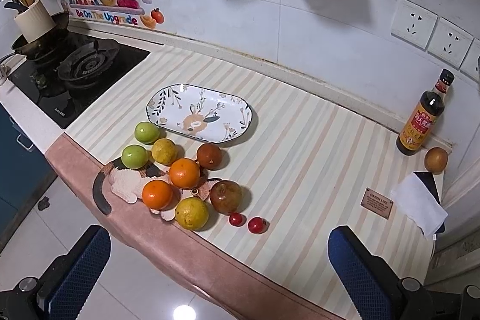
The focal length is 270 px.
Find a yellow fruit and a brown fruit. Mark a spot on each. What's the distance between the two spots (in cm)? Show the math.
Yellow fruit: at (190, 212), depth: about 46.9 cm
Brown fruit: at (226, 194), depth: about 48.7 cm
Difference in the image plane: about 7.1 cm
Depth difference = 48.7 - 46.9 = 1.8 cm
Distance = sqrt(difference in the image plane^2 + depth difference^2) = sqrt(7.1^2 + 1.8^2) = 7.3 cm
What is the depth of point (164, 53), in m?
0.861
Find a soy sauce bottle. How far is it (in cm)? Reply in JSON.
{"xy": [430, 107], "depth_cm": 42.6}
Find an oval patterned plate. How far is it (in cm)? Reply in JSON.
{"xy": [207, 115], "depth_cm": 66.5}
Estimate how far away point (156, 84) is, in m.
0.768
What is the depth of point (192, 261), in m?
0.469
